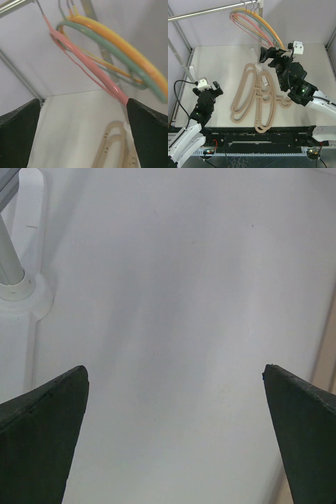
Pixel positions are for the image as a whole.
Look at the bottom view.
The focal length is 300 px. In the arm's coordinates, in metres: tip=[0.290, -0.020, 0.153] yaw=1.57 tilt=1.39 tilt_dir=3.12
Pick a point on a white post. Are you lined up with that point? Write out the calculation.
White post: at (17, 295)
Going straight down, the gripper lands at: (151, 434)
Offset right in the image ~ -0.141 m
Offset up in the image ~ 0.123 m
Image right, in the arm's axes = (cos(yaw), sin(yaw)) = (cos(1.57), sin(1.57)) = (0.001, 1.000)
Image up, in the arm's axes = (-sin(yaw), cos(yaw)) = (-1.000, 0.001)
Move = offset right * image right + offset up * image up = -0.141 * (0.001, 1.000) + 0.123 * (-1.000, 0.001) = (-0.123, -0.141) m
Goal = tip + move = (0.290, -0.020) + (-0.123, -0.141) = (0.167, -0.161) m
Length of the move = sqrt((-0.123)**2 + (-0.141)**2) = 0.187 m
Lined up (within 0.02 m)? 0.187 >= 0.02, so no
